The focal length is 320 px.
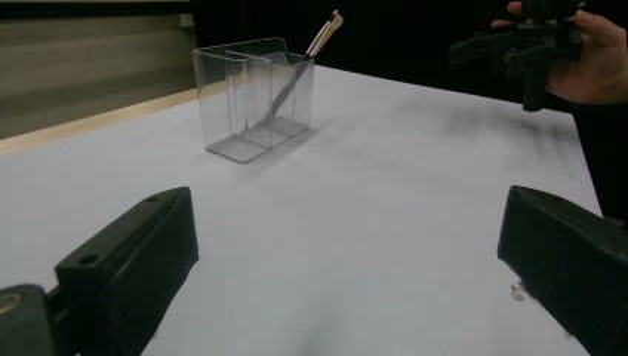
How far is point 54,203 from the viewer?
0.25 m

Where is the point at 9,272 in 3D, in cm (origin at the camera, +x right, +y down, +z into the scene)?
(-18.4, 5.7, 19.3)

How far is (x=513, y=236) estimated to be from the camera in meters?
0.08

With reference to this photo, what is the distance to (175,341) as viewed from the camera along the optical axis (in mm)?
162

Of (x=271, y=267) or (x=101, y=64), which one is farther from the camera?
(x=101, y=64)

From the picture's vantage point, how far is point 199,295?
187 mm

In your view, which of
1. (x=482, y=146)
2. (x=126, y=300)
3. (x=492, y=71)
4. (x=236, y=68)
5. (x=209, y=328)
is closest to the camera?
(x=126, y=300)

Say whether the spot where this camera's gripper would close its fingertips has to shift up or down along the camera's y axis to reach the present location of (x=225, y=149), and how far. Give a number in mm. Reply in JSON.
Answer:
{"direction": "up", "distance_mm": 37}

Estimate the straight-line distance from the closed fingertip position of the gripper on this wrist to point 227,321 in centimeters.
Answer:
10.9

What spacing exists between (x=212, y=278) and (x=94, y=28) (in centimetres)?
155.2

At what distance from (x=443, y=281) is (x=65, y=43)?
5.234ft

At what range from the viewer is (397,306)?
0.624 feet

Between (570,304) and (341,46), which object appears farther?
(341,46)

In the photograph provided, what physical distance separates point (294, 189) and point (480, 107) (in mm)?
393

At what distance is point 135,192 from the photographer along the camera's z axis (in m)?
0.27

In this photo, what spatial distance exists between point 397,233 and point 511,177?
17.1 cm

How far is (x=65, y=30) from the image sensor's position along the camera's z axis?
1234mm

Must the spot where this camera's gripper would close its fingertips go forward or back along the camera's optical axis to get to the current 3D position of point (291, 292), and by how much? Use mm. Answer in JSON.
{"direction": "forward", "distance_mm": 80}

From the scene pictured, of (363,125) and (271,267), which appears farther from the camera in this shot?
(363,125)

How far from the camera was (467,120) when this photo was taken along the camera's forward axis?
468mm

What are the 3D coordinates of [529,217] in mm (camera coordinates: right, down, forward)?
(50, 9, 74)

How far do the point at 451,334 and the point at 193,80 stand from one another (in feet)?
6.26

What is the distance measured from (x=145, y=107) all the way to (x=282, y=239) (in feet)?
1.26

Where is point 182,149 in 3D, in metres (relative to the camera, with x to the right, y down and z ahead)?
(-0.141, -0.031, 0.343)

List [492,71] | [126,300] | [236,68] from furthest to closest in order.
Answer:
[492,71]
[236,68]
[126,300]

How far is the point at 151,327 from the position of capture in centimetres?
7.0

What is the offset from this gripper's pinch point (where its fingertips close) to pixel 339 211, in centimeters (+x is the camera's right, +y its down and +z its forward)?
(1.1, 2.0, 15.2)
